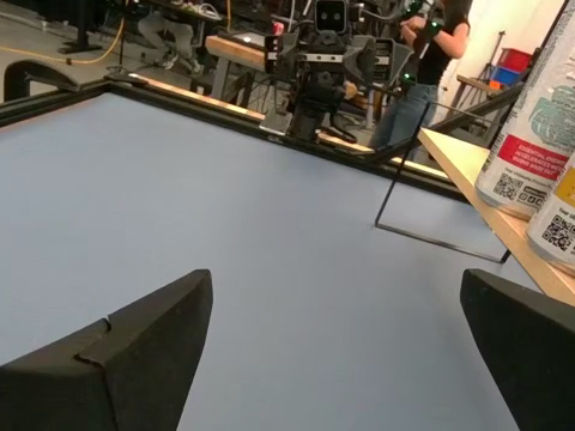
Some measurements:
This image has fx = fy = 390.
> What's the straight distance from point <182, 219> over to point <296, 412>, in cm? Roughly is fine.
25 centimetres.
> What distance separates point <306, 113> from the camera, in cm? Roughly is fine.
71 centimetres.
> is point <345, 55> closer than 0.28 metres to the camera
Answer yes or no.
No.
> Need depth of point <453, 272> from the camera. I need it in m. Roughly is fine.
0.53 metres.
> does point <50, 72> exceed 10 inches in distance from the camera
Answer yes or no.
Yes.
